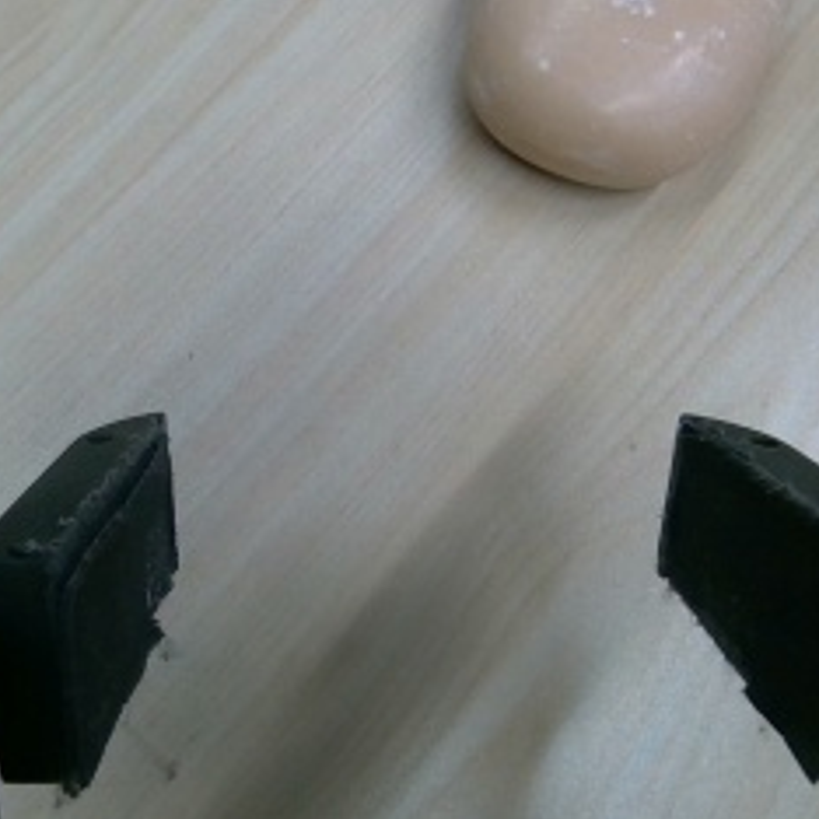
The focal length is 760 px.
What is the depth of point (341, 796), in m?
0.13
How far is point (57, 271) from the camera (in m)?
0.15
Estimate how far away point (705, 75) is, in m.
0.13
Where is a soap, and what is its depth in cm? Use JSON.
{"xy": [614, 82], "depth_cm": 13.1}
